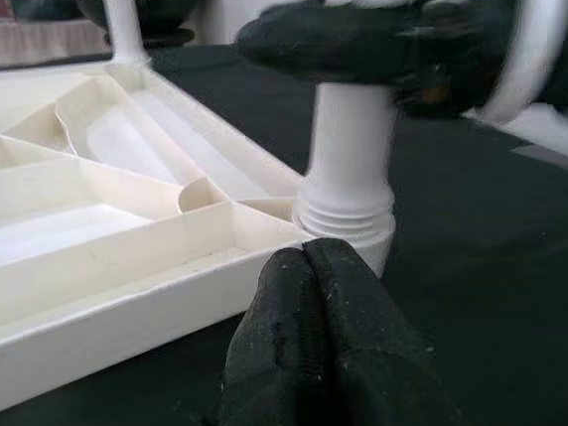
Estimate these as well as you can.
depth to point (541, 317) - 23.3 cm
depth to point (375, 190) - 21.2 cm
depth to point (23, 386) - 15.8 cm
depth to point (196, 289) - 18.0 cm
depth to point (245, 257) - 18.6 cm
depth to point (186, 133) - 40.0 cm
